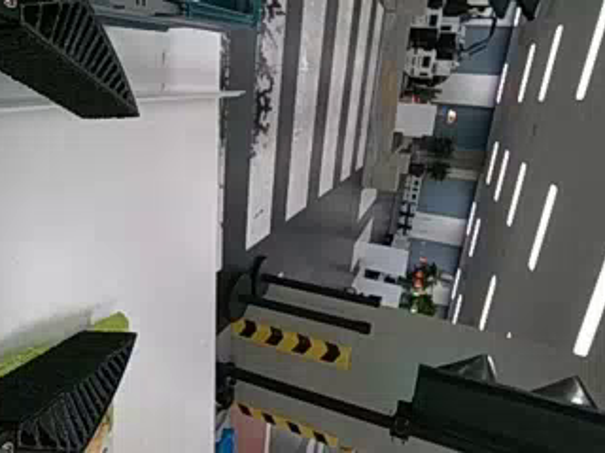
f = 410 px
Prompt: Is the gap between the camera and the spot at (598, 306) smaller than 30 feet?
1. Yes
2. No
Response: 1.

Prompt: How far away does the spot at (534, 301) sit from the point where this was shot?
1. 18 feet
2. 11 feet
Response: 1.

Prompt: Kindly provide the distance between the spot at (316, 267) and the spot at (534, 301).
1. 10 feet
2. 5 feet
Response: 1.

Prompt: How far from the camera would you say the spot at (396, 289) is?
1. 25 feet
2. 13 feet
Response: 1.

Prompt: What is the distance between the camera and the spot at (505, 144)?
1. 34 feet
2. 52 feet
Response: 1.

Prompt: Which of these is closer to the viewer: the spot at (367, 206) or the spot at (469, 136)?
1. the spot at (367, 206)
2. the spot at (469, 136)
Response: 1.

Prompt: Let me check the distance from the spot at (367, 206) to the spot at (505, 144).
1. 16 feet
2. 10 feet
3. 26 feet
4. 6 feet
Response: 1.

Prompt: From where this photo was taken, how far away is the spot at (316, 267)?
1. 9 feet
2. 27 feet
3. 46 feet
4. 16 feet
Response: 4.

